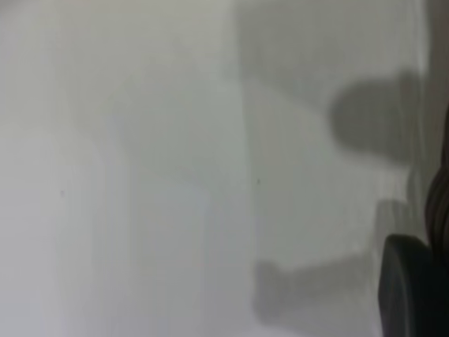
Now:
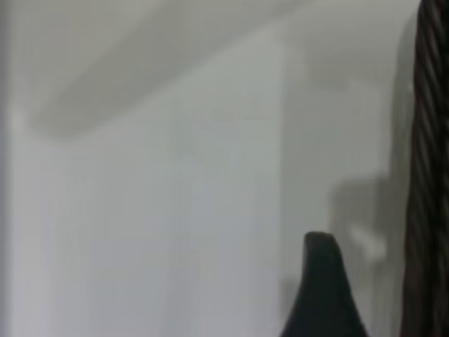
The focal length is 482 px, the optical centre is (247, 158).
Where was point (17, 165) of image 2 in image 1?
out of view
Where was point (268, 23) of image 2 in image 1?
out of view
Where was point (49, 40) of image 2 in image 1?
out of view
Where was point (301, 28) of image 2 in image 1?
out of view
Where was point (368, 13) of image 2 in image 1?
out of view
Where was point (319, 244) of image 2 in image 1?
on the gripper
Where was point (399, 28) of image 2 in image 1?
out of view
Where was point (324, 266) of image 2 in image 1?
on the gripper
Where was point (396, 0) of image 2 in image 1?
out of view
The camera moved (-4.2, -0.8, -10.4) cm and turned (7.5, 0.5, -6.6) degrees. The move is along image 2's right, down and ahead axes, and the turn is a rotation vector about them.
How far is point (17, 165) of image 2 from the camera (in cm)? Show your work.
In image 1: out of view, so can't triangulate
Depth ≈ 35.7 cm
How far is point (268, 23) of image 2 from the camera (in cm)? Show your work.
In image 1: out of view, so can't triangulate
Depth ≈ 30.7 cm
